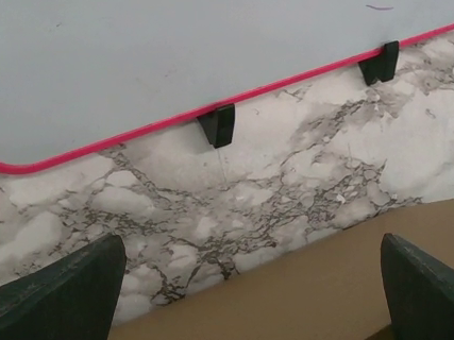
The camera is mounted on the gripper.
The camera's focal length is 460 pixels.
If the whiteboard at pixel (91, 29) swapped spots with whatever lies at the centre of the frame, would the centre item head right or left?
Left
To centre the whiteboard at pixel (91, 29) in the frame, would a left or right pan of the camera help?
Left
